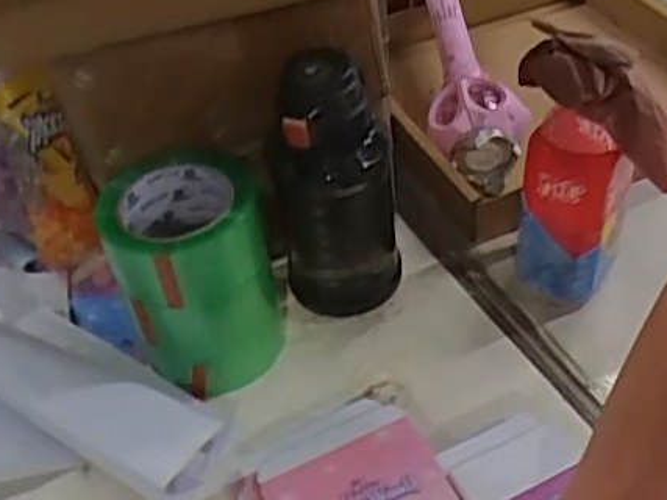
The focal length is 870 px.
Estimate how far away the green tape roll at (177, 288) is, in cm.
66.2
